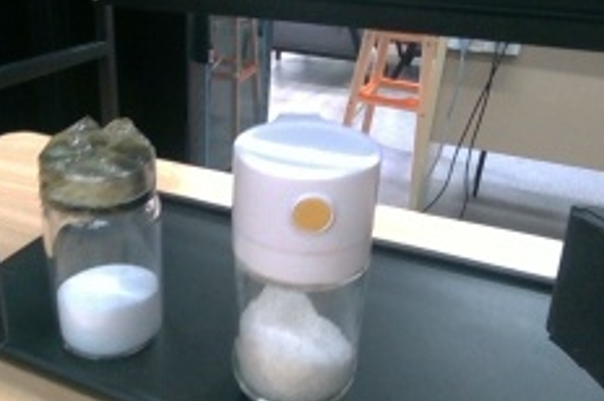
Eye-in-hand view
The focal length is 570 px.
> At which pixel can you see the crumpled cap, and how far away, in m?
100,173, 0.255 meters
> Give a pixel on the white lid, and its distance along the optical axis in m.
303,266, 0.219 meters
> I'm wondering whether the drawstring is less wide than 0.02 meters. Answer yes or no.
Not in the image.
